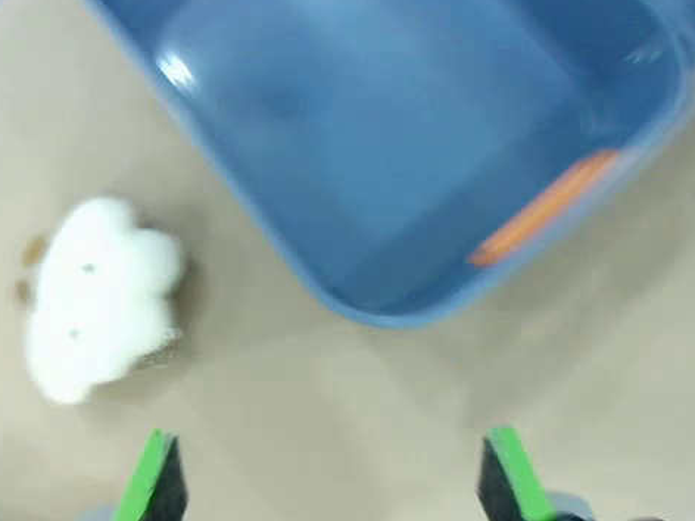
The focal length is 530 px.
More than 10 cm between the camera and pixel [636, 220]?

yes

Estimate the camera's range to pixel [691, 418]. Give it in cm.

26.9 cm

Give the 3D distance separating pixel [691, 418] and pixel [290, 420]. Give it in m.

0.241 m

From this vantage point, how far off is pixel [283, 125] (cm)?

27.8 cm

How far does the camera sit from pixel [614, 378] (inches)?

10.7 in

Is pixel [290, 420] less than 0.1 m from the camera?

no

